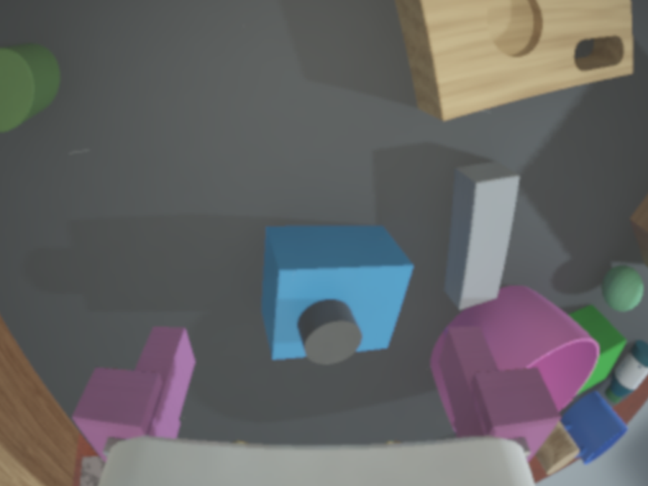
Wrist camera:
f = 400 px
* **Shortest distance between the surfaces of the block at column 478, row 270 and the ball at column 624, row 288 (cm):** 15.3 cm
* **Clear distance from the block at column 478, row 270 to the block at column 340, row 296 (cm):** 4.4 cm
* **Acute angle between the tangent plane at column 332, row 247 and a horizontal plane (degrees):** 90°
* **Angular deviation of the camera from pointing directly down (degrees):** 35°
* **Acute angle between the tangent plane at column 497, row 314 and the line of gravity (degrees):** 9°
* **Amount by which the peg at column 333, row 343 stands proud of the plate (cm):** 1.6 cm
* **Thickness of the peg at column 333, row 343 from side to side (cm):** 2.7 cm
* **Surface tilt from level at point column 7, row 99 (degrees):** 0°
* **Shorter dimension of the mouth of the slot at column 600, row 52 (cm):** 1.8 cm
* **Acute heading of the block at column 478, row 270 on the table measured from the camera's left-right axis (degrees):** 84°
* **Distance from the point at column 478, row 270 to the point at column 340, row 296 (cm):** 9.5 cm
